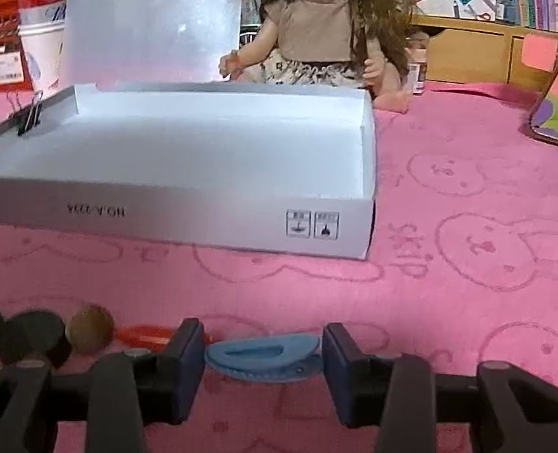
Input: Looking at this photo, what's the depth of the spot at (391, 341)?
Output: 205 mm.
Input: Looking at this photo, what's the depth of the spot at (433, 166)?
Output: 366 mm.
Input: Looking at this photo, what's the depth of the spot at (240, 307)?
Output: 225 mm.
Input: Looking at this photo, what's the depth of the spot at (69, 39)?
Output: 533 mm.
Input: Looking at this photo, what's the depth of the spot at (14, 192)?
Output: 266 mm.
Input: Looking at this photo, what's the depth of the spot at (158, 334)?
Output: 193 mm.
